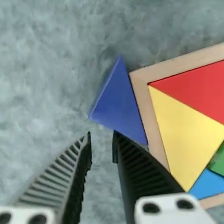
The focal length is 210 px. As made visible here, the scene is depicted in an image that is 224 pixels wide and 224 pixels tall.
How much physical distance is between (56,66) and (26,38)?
26 millimetres

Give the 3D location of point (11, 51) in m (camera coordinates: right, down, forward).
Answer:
(-0.066, -0.040, 0.139)

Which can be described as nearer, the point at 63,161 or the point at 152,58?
the point at 63,161

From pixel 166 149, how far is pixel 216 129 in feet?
0.121

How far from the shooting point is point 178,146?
6.01 inches

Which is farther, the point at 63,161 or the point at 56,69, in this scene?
the point at 56,69

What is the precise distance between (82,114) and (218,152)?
4.01 inches

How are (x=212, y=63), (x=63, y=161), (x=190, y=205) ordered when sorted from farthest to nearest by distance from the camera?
(x=212, y=63)
(x=63, y=161)
(x=190, y=205)

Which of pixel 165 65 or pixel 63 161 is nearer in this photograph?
pixel 63 161

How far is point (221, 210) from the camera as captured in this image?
0.178 meters

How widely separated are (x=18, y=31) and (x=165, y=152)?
0.129 m

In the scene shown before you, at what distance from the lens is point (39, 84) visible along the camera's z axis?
0.485 ft

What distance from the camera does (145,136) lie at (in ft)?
0.494

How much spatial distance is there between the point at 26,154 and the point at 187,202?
122mm

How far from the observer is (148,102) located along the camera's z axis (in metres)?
0.143

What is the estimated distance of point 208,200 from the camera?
0.544ft

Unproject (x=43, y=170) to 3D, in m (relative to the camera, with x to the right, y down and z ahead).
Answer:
(-0.030, 0.026, 0.094)

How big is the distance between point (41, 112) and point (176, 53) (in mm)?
102

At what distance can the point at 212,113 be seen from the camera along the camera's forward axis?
0.476 feet

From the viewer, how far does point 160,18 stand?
0.141 metres

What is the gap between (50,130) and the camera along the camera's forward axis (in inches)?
6.04

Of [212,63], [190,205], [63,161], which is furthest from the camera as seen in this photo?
[212,63]

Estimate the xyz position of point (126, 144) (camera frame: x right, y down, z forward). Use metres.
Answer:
(0.008, 0.018, 0.116)
